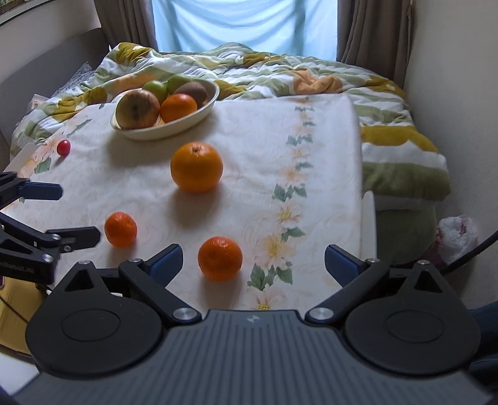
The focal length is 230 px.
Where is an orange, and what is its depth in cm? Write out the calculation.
Position in the image: (218, 256)
Endpoints: (197, 258), (242, 258)
Size in the image = 242 - 197 = 45 px
Physical size ~ 3.5 cm
Depth = focal length * physical size / size in the image = 230 * 3.5 / 45 = 17.9 cm
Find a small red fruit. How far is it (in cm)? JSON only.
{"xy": [64, 145], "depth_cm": 32.1}
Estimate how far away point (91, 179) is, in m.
0.277
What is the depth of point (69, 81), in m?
1.003
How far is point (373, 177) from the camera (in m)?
0.433
